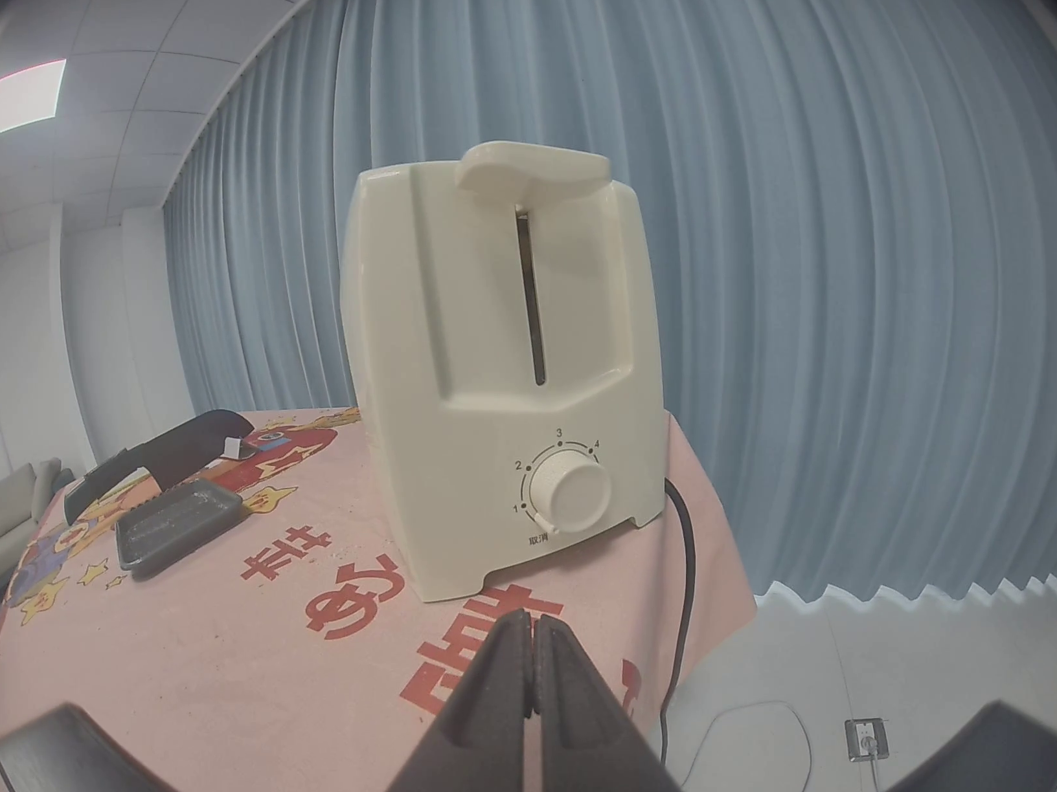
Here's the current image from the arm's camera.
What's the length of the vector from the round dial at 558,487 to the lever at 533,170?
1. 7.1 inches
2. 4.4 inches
2
